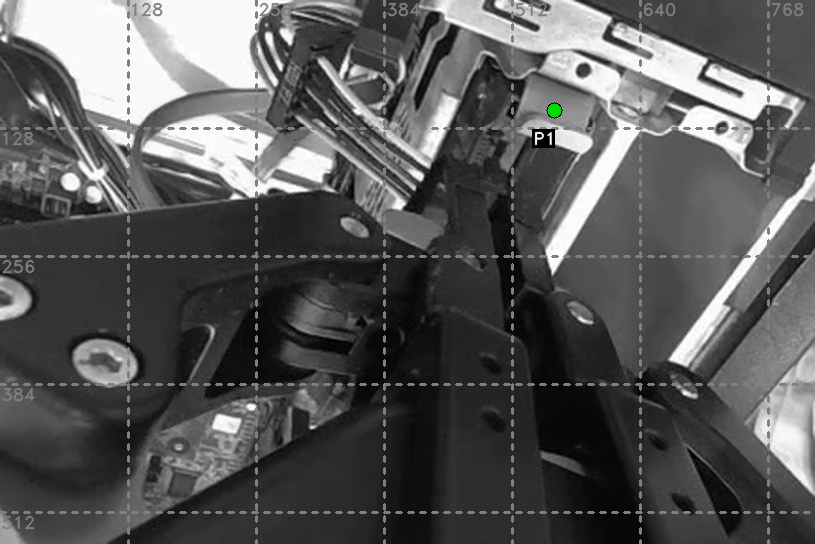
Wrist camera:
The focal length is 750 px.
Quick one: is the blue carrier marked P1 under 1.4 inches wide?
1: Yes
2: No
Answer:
1: Yes
